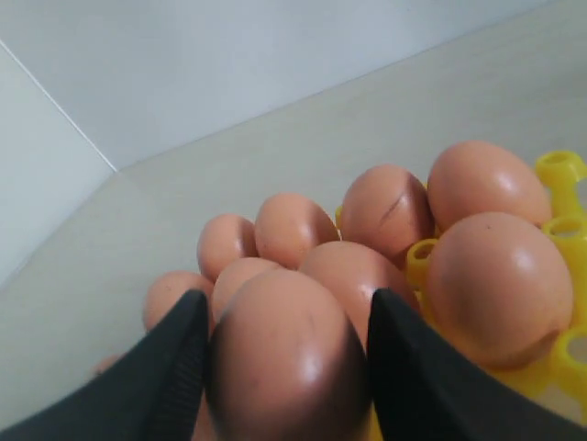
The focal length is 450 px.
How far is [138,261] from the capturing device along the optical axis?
1.551 ft

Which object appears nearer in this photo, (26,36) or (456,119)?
(456,119)

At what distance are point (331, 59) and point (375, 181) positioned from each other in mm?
367

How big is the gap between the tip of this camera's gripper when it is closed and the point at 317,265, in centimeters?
4.9

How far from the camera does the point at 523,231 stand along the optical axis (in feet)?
0.441

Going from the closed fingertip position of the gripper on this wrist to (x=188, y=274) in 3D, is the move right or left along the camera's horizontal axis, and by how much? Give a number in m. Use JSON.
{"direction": "left", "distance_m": 0.053}

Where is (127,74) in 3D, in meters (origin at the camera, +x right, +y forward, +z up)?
(-0.242, 0.669, 0.185)

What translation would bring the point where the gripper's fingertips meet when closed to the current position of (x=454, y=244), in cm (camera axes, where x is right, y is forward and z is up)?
(5.0, 1.9, 1.8)

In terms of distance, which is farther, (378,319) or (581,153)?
(581,153)

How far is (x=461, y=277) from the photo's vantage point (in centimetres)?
13.4

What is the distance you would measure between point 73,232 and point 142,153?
6.93 inches

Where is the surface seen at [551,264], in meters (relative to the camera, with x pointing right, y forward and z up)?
(0.074, 0.131, -0.018)

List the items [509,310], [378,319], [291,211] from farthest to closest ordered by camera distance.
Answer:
1. [291,211]
2. [509,310]
3. [378,319]

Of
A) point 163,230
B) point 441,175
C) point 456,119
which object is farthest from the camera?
point 163,230

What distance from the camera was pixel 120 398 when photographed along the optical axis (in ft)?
0.236

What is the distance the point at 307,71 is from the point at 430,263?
17.33 inches

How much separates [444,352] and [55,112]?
84.1 cm

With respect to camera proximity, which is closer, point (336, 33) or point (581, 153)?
point (581, 153)

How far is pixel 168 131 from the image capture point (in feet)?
2.380

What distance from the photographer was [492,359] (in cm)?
13.6

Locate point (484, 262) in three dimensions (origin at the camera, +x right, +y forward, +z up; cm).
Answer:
(5.5, 13.0, -1.8)

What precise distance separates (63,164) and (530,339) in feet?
2.646

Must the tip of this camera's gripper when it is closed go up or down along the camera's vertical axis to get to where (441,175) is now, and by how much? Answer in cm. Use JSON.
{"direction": "up", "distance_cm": 4.2}

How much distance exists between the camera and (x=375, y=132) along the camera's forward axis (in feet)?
1.313

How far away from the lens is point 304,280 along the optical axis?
117 mm

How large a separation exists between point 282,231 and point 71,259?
1.585 feet

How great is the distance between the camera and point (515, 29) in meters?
0.403
